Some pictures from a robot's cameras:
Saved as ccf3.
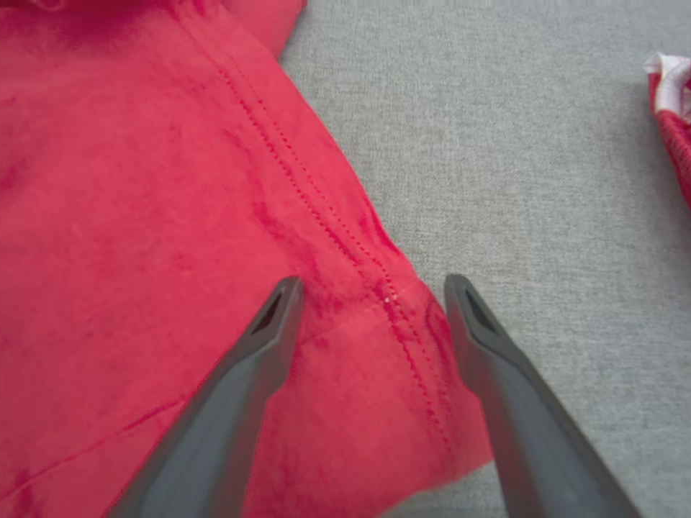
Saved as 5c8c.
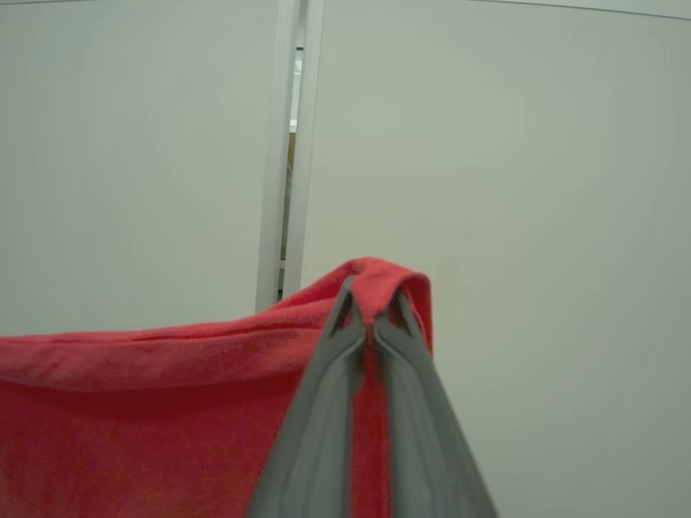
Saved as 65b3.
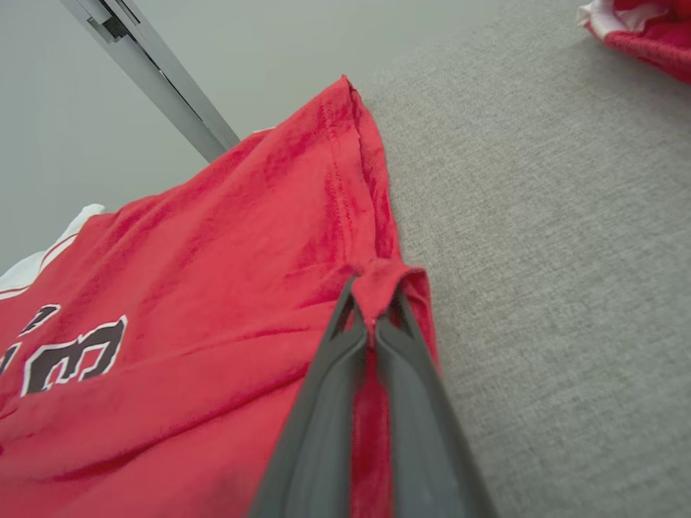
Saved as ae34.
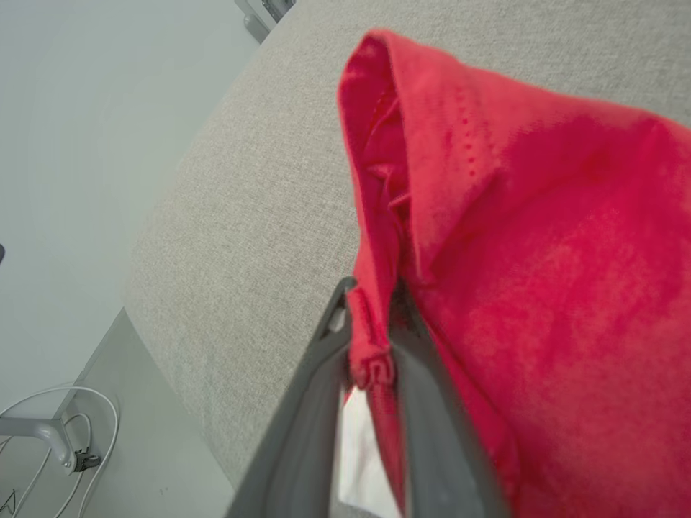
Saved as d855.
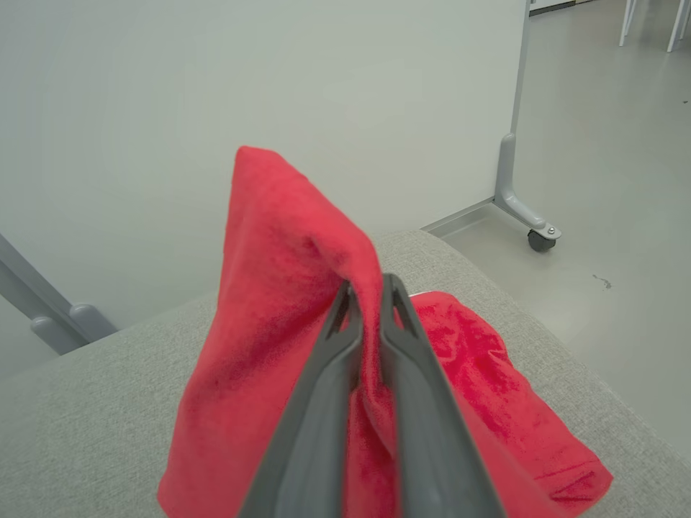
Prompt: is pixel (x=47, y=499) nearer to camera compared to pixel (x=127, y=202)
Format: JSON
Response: {"estimate": true}

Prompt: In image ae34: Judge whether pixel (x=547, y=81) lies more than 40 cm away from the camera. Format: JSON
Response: {"estimate": false}

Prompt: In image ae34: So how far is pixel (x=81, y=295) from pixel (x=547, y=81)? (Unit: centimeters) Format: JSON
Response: {"estimate_cm": 110.1}

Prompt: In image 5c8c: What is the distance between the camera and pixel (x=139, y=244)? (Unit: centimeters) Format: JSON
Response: {"estimate_cm": 70.1}

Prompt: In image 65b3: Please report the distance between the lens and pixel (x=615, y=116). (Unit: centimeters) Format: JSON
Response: {"estimate_cm": 13.6}

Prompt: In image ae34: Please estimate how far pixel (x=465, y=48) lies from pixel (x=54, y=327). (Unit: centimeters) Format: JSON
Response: {"estimate_cm": 112.4}

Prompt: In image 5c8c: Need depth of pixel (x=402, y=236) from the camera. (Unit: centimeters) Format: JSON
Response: {"estimate_cm": 64.5}

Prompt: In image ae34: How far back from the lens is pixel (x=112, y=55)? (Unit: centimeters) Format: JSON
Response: {"estimate_cm": 82.8}

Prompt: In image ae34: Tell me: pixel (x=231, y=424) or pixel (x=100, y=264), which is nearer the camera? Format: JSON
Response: {"estimate": "pixel (x=231, y=424)"}

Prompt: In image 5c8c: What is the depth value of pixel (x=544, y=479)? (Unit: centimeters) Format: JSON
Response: {"estimate_cm": 61.3}

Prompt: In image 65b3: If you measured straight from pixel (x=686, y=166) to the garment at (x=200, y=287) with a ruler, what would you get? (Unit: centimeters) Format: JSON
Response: {"estimate_cm": 19.8}

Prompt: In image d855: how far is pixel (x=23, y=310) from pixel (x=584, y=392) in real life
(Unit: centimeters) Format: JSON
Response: {"estimate_cm": 80.2}

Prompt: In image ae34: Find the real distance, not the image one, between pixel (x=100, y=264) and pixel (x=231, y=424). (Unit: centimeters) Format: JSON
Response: {"estimate_cm": 91.8}

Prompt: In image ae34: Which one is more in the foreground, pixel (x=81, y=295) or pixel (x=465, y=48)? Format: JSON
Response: {"estimate": "pixel (x=465, y=48)"}

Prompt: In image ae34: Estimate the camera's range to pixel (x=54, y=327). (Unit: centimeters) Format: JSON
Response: {"estimate_cm": 91.6}

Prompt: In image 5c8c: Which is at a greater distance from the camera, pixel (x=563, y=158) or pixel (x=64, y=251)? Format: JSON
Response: {"estimate": "pixel (x=64, y=251)"}

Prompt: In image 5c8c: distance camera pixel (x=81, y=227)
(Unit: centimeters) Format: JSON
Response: {"estimate_cm": 71.5}

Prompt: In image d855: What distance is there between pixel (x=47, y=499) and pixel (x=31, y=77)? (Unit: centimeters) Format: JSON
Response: {"estimate_cm": 48.1}

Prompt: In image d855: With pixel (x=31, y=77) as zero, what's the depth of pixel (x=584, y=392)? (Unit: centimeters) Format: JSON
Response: {"estimate_cm": -18.7}

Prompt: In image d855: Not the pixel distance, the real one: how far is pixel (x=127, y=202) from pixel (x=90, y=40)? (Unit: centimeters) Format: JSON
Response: {"estimate_cm": 22.8}

